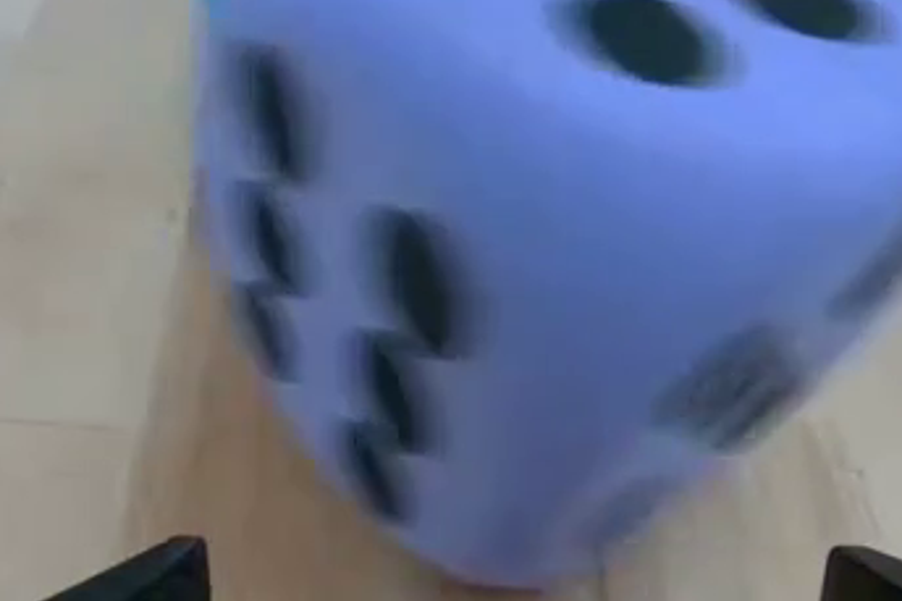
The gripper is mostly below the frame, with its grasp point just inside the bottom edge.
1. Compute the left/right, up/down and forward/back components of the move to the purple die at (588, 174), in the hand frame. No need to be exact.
Right by 1 cm, up by 5 cm, forward by 0 cm.
